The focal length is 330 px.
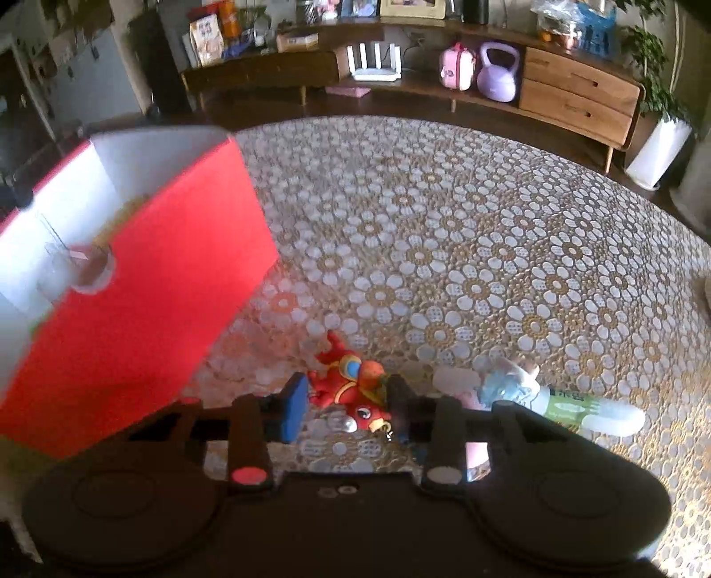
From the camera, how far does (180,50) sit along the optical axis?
4.786ft

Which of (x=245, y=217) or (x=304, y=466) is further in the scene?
(x=245, y=217)

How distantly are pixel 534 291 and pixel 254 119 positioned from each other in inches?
70.77

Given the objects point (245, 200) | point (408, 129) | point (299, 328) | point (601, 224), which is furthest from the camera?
point (408, 129)

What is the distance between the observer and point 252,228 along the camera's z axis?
20.7 cm

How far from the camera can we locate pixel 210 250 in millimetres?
183

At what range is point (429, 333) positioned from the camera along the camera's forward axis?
0.202 metres

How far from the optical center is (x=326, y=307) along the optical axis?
8.71 inches

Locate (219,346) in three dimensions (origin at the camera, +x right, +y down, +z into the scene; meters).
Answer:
(-0.088, 0.029, 0.212)

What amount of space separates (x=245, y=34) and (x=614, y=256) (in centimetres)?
220.8

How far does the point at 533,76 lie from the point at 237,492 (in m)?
1.456

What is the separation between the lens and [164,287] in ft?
0.526

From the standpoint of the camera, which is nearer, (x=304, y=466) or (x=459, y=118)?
(x=304, y=466)

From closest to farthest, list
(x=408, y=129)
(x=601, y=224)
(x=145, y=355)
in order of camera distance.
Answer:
1. (x=145, y=355)
2. (x=601, y=224)
3. (x=408, y=129)

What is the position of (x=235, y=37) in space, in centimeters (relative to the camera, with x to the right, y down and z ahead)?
(-70.9, -166.2, 147.5)

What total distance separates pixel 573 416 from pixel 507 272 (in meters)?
0.115

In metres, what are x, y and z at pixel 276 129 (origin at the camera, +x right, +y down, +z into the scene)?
(-0.098, -0.234, 0.393)

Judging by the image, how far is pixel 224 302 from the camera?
21.0 centimetres

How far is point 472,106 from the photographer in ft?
4.540

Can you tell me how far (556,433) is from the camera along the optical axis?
6.6 cm

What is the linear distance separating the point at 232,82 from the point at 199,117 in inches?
14.58

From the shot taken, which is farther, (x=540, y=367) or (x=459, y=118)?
(x=459, y=118)

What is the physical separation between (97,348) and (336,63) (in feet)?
5.254
